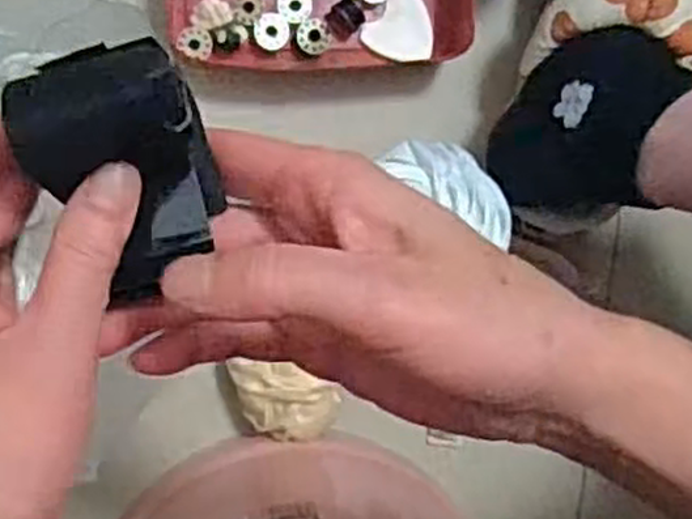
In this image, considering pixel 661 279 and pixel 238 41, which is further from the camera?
pixel 661 279

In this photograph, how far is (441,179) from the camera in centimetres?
52.4

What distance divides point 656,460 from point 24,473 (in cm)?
16.0

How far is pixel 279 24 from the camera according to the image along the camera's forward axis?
57.0 cm

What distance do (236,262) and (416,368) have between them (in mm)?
50

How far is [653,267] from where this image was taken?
65.1 centimetres

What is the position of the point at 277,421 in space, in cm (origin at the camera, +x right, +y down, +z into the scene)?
(-3.9, 9.2, 55.8)

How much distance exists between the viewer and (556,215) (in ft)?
1.91

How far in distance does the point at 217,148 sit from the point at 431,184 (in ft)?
0.84

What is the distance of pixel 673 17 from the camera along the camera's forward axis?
0.52m

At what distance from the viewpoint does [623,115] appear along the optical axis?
0.56 m

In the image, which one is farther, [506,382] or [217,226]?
[217,226]

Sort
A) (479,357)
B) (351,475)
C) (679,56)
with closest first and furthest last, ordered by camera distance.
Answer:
1. (479,357)
2. (679,56)
3. (351,475)

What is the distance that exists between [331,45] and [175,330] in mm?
334

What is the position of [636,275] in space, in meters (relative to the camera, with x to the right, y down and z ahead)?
(0.182, 0.010, 0.651)

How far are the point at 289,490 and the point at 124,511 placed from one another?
0.10 meters

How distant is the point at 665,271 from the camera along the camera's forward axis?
0.65 m

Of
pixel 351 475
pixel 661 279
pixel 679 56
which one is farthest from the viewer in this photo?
pixel 661 279

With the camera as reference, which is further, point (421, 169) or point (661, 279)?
point (661, 279)

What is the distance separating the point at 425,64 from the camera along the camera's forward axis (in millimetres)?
602

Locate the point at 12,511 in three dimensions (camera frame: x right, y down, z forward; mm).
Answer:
(-84, 64, 238)

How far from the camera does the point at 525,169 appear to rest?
0.58m
